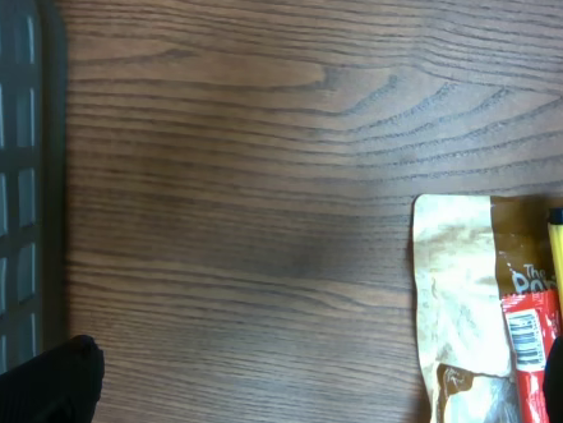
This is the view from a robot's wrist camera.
[INFO] true distance the surface at (229, 90) to the surface at (129, 332): 16.2 centimetres
[INFO] the surface at (284, 151) distance from lens: 23.8 centimetres
[INFO] closer to viewer the surface at (501, 292) vs the surface at (129, 332): the surface at (501, 292)
[INFO] the surface at (227, 312) z-depth: 25.9 centimetres
[INFO] distance camera to the surface at (45, 31): 21.1 centimetres
[INFO] the surface at (548, 157) depth value: 22.4 centimetres
[INFO] distance from camera to the surface at (229, 90): 23.5 centimetres
